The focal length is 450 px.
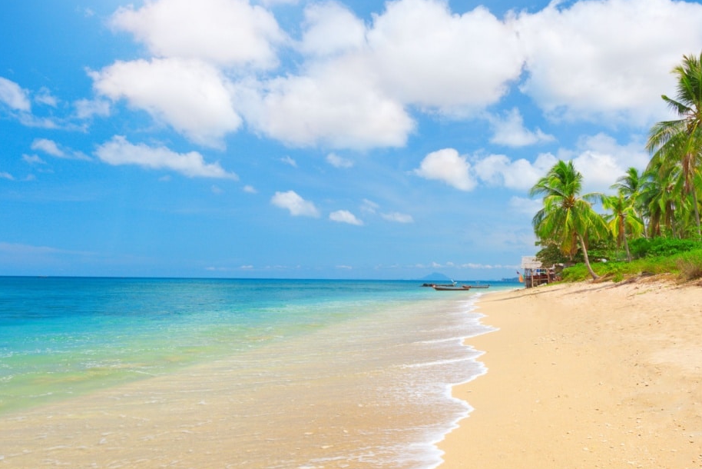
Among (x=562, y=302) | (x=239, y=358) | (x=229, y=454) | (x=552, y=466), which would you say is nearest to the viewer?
(x=552, y=466)

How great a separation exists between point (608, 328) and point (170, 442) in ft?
33.3

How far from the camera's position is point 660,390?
5.41m

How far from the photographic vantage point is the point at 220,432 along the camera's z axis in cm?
546

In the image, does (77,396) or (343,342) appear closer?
(77,396)

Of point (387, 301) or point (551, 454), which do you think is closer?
point (551, 454)

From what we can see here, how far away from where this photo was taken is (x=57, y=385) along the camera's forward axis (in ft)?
28.5

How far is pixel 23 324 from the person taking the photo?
72.0ft

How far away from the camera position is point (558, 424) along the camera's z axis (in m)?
4.86

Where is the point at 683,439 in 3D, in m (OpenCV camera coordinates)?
(3.10, 1.91, 3.99)

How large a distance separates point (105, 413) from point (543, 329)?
1146cm

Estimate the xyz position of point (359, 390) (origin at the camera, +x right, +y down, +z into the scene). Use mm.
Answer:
(140, 2555, 7303)

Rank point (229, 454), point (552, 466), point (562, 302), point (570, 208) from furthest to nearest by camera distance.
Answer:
1. point (570, 208)
2. point (562, 302)
3. point (229, 454)
4. point (552, 466)

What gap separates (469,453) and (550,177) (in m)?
32.7

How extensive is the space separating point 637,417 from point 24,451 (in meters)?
6.82

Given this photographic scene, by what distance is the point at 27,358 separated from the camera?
11.9 metres

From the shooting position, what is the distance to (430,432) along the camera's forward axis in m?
5.12

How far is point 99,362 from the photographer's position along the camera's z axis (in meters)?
11.0

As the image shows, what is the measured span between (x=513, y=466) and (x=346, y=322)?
54.4 ft

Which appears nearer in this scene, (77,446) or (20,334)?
(77,446)

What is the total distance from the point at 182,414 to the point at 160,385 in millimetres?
2329

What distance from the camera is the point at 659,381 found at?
5742mm

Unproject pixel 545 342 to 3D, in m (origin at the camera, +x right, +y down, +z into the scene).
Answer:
(4.71, 2.62, 10.62)
